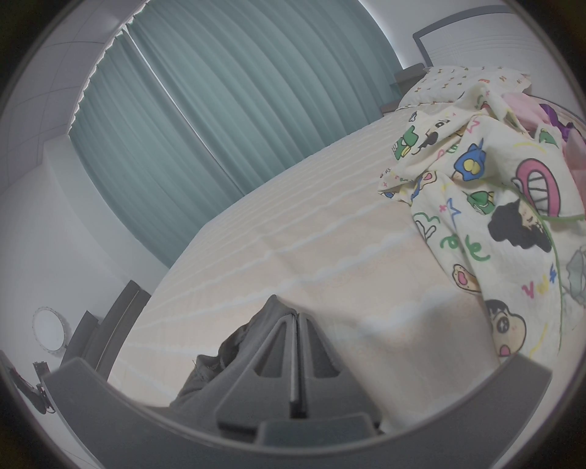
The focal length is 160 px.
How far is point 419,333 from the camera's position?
82 millimetres

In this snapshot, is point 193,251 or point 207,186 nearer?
point 193,251

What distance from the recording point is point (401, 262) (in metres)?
0.132

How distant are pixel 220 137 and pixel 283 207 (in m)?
1.097

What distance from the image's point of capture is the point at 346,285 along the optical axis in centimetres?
14.9

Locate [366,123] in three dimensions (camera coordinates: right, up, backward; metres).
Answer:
(0.586, 0.891, -1.036)

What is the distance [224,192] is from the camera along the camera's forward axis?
1331mm

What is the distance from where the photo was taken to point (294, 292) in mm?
179

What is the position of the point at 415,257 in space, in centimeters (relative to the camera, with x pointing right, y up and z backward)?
(11.6, -2.1, -12.6)

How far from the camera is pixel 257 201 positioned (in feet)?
2.141

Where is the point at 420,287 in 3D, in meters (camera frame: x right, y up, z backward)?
(0.105, -0.044, -0.105)

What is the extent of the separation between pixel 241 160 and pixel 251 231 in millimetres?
1021

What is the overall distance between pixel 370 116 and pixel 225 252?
1414mm

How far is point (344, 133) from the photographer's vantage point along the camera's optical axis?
1085 mm

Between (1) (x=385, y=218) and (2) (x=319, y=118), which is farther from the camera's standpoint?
(2) (x=319, y=118)

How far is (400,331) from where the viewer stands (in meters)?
0.092

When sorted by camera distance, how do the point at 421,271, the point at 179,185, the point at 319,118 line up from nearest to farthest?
the point at 421,271
the point at 319,118
the point at 179,185

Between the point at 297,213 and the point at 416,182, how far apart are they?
0.230 meters

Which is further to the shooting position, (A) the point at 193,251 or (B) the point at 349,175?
(A) the point at 193,251

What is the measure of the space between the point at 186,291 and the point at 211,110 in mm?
1286

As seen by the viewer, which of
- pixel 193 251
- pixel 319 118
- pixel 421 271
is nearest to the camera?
pixel 421 271

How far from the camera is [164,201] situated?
1.340 metres

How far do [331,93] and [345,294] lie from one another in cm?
136.1
